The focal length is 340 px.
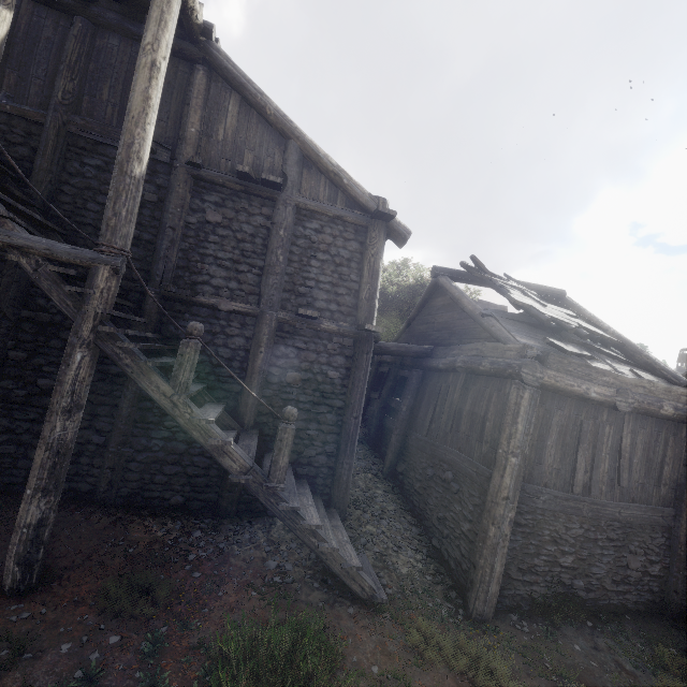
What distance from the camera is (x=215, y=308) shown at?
7852 mm

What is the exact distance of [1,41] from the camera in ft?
17.5

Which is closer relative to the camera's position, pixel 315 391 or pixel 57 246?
pixel 57 246

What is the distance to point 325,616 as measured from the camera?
535 centimetres

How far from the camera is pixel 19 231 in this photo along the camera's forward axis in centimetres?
520

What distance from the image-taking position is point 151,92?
5723mm

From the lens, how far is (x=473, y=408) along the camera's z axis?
27.7 ft

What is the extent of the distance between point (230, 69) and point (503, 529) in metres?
11.6

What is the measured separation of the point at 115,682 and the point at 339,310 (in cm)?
717

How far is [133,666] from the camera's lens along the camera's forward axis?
4.39 meters

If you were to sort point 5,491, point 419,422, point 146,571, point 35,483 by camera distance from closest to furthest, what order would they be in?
point 35,483 → point 146,571 → point 5,491 → point 419,422

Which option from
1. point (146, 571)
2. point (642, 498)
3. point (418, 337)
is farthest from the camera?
point (418, 337)

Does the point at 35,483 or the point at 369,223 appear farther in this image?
the point at 369,223

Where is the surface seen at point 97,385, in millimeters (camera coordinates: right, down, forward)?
(-5205, 896, 7258)

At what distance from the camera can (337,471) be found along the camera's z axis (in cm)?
847

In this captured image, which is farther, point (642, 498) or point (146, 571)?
point (642, 498)

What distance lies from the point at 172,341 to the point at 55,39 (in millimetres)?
6806

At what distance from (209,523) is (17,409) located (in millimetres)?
4519

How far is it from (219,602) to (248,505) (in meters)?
2.40

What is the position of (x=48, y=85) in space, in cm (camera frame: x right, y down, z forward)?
(-620, -543, 723)

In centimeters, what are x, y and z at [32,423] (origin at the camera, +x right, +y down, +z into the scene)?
(-634, 163, 701)

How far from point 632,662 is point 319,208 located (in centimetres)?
1113

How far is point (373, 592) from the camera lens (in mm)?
6352
